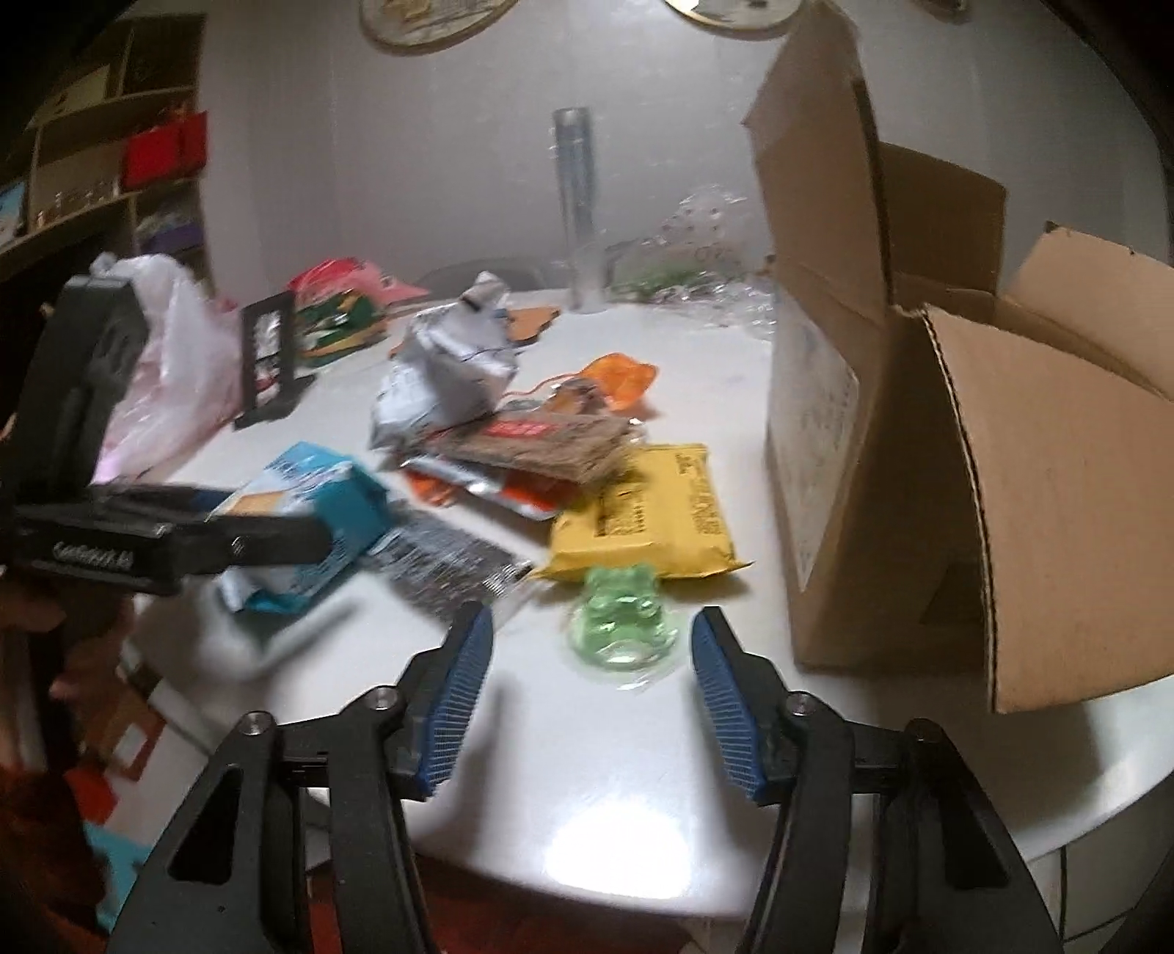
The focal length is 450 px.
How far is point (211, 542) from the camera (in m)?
0.10
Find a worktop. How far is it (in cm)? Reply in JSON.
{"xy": [624, 793], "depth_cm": 10.5}
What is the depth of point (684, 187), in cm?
93.7
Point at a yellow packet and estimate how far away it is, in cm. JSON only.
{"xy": [650, 514], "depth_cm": 17.6}
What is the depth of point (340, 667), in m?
0.14
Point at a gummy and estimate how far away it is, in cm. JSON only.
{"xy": [624, 613], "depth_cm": 13.9}
